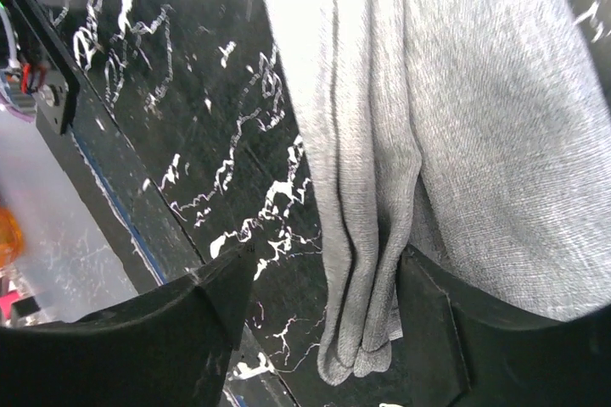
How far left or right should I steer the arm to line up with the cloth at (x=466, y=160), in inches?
2.1 in to the right.
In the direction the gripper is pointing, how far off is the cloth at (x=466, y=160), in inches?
About 0.6 in.
